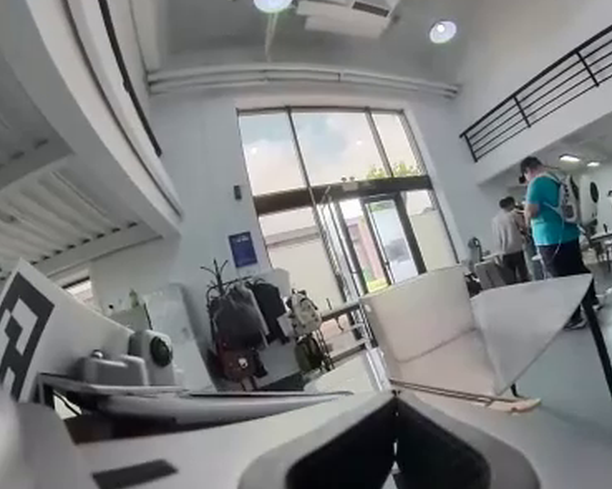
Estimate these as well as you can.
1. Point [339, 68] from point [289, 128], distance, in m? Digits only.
1.4
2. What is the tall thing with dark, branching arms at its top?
A coat rack
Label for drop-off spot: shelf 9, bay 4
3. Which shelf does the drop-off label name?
Shelf 9
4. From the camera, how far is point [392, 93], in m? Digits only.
4.9
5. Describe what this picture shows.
A tilted view of a bright, high-ceilinged room with a large window and glass door, hanging coats and bags, and two people standing off to the right.
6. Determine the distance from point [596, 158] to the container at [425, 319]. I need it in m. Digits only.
7.6
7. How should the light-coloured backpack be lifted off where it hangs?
Grip it by its top loop or a strap and raise it clear before pulling it away.
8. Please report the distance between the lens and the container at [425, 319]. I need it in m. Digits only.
0.7
